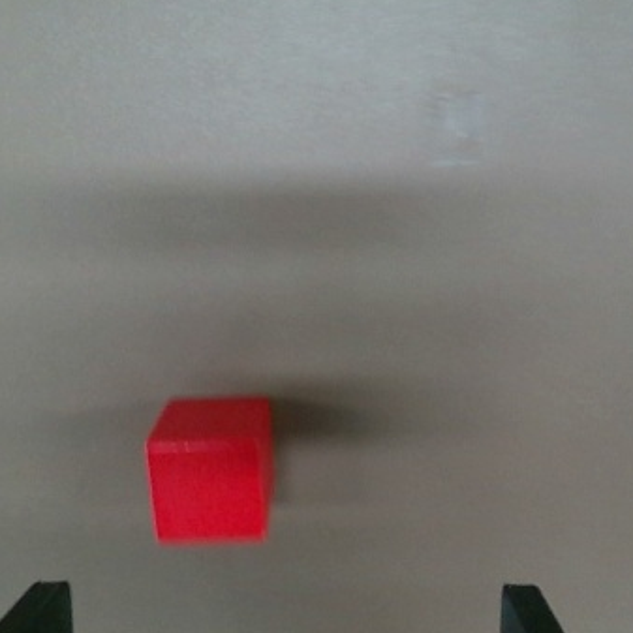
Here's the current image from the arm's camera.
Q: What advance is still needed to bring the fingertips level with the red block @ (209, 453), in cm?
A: approx. 14.3 cm
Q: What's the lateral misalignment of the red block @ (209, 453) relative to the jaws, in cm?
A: left by 4.3 cm
